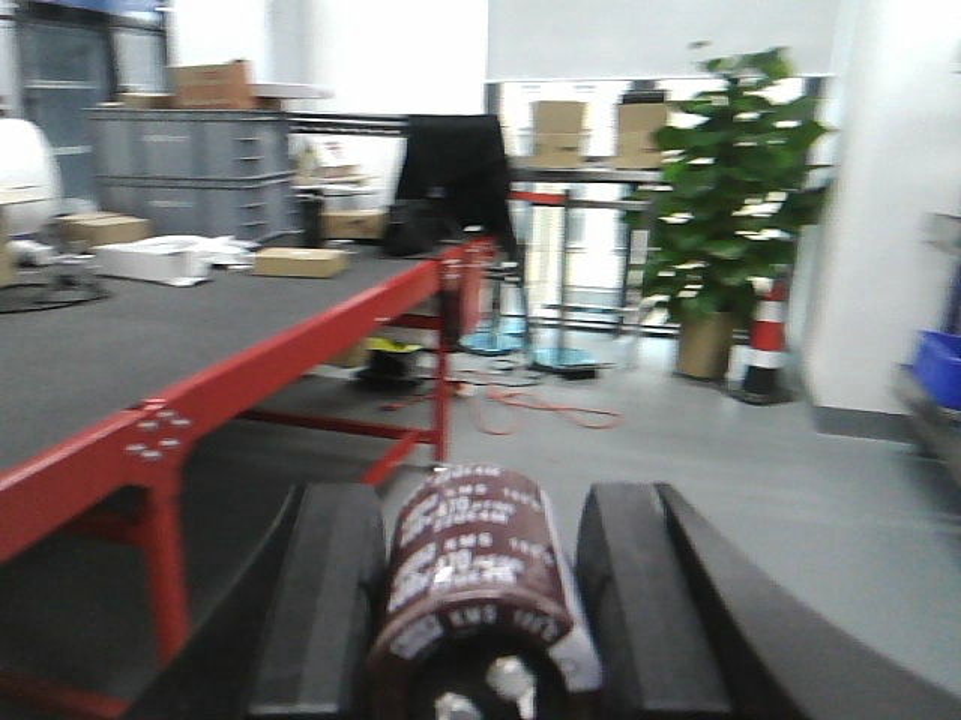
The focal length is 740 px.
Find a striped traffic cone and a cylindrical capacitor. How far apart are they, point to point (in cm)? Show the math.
Striped traffic cone: pixel (753, 389), depth ~ 310.8 cm
Cylindrical capacitor: pixel (482, 638), depth ~ 8.5 cm
Difference in the image plane ~ 115.4 cm
Depth difference = 310.8 - 8.5 = 302.3 cm
Total distance = sqrt(difference in the image plane**2 + depth difference**2) = sqrt(115.4**2 + 302.3**2) = 323.6 cm
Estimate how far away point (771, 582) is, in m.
0.09
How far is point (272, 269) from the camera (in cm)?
208.4
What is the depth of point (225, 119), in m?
2.35
